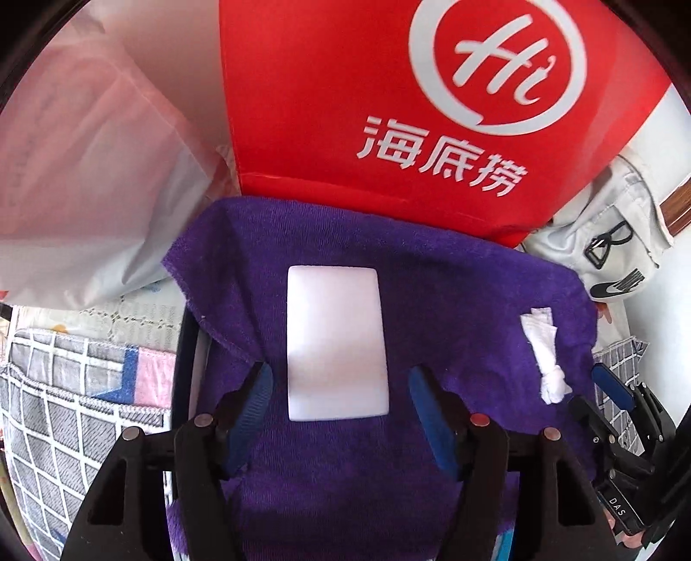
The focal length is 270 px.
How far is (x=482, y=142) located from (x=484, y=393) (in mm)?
161

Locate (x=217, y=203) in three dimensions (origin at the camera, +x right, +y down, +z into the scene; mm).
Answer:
(-72, -56, 135)

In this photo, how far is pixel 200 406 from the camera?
0.12m

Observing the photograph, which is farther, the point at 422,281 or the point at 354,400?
the point at 422,281

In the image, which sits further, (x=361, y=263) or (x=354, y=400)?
(x=361, y=263)

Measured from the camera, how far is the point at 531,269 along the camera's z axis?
0.605 feet

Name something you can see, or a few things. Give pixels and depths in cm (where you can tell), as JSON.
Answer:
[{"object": "white sponge block", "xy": [337, 341], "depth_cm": 12.9}, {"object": "knotted white tissue", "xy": [544, 345], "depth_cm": 18.0}, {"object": "grey Nike bag", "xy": [613, 242]}, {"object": "red paper bag", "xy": [346, 108], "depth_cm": 9.3}, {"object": "white plastic bag", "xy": [87, 173]}, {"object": "purple towel", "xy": [454, 294], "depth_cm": 18.3}]

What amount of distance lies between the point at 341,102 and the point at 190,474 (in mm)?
141

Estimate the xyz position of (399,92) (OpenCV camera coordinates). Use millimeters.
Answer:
(24, -86, 83)

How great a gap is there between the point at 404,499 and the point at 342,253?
0.16 m

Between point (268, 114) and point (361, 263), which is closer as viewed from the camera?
point (268, 114)

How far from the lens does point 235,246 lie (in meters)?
0.14

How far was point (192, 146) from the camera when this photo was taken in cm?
11.6

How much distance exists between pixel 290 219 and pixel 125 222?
0.10m

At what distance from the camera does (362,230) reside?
156mm

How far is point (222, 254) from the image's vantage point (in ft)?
0.45

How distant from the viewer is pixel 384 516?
0.12 metres

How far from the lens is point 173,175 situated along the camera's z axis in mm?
114
